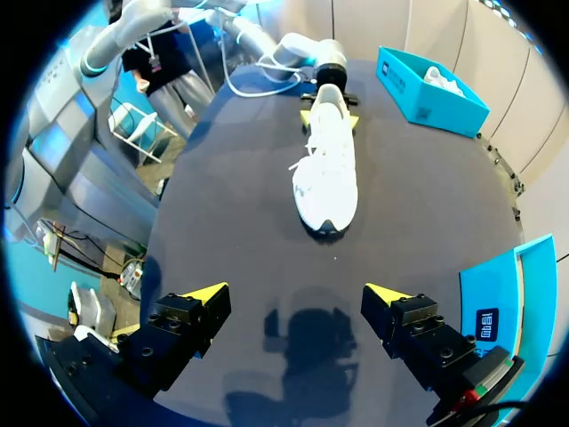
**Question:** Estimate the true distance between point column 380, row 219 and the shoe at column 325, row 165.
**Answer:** 13.7 cm

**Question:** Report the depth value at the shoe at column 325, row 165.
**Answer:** 25.7 cm

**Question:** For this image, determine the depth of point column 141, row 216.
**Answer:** 53.0 cm

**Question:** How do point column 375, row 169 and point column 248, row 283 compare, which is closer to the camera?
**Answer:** point column 248, row 283

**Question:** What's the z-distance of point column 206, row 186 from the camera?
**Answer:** 36.9 cm

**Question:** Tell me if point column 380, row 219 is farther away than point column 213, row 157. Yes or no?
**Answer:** no

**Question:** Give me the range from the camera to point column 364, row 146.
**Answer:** 37.6 cm

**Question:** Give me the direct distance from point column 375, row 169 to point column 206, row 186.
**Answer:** 35.7 cm

